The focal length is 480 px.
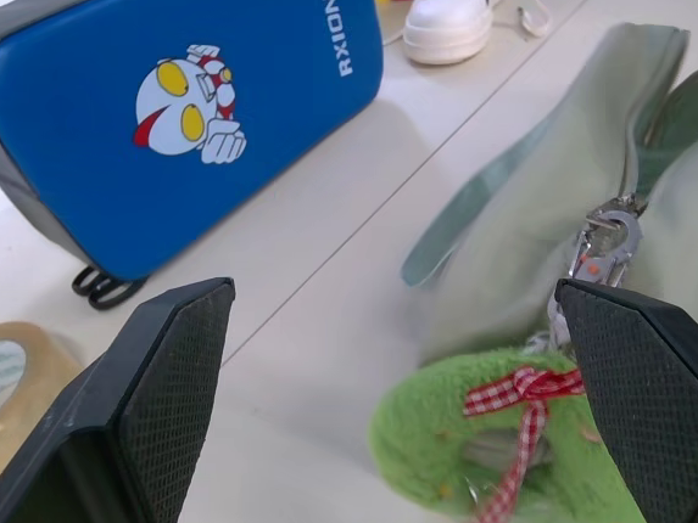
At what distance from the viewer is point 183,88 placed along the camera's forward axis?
34.6 centimetres

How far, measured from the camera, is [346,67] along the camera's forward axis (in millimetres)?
466

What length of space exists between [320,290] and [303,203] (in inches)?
4.19

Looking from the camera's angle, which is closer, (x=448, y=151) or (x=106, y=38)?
(x=106, y=38)

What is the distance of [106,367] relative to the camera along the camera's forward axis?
2.56 inches

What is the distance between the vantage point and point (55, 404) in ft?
0.20

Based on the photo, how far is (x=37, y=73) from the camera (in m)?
0.28

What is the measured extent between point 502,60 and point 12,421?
0.56 m

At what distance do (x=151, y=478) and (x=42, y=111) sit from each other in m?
0.30

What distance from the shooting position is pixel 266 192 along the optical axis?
446 mm

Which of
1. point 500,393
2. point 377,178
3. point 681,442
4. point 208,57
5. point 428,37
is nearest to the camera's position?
point 681,442

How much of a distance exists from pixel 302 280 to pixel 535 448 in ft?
0.79

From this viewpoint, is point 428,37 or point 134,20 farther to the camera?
point 428,37

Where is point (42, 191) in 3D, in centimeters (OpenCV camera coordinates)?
(-19.5, -4.5, 30.3)

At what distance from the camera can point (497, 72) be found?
520 millimetres

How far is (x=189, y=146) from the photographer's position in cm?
36.5

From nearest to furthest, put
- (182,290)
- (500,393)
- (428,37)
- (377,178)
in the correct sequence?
(182,290)
(500,393)
(377,178)
(428,37)

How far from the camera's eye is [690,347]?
6.9 cm

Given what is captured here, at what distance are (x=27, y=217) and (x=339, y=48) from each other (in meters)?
0.30

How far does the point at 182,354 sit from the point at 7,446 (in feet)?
0.94

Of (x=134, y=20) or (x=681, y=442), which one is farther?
(x=134, y=20)

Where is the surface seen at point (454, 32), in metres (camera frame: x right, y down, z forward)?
(0.117, -0.254, 0.524)

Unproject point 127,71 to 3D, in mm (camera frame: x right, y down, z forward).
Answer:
(-146, -126, 314)
